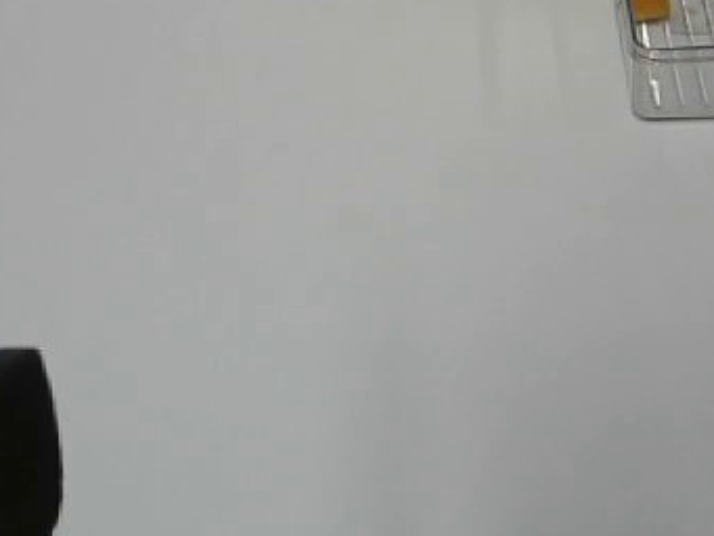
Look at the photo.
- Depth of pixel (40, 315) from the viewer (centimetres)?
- Around 44 cm.
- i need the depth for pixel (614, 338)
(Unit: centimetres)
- Around 40 cm.
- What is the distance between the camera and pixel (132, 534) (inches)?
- Around 15 in.
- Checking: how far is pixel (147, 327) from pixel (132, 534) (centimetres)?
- Around 8 cm.
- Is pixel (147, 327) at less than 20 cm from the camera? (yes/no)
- No.
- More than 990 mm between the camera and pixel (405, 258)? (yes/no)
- No.
